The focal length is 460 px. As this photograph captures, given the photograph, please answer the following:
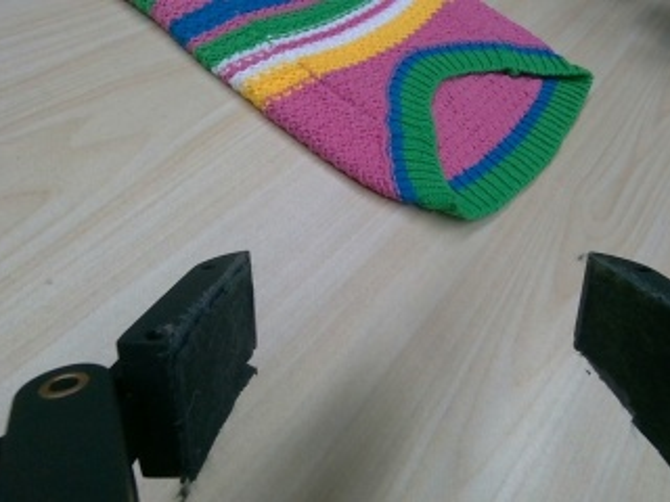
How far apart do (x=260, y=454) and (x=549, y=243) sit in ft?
0.458

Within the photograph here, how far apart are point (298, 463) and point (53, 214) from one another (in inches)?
4.63

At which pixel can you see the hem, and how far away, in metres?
(478, 157), 0.204 metres

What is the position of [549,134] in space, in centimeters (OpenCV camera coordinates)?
(10.8, -5.8, 21.8)

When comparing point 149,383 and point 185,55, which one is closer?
point 149,383

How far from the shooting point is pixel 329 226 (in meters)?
0.177

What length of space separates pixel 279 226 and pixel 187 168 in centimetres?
4.4

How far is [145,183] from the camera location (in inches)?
6.93

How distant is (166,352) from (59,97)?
6.68 inches

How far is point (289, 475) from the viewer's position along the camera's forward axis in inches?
5.17

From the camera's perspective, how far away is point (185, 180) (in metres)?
0.179

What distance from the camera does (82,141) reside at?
0.597ft

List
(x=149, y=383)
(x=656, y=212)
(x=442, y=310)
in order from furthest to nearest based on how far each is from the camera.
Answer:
(x=656, y=212)
(x=442, y=310)
(x=149, y=383)

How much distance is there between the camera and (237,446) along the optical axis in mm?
134

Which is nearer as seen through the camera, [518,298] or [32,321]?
[32,321]

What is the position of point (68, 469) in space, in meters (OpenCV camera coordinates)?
(-0.029, 0.024, 0.052)

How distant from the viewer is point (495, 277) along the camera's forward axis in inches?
6.87

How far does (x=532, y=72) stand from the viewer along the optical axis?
0.238 metres
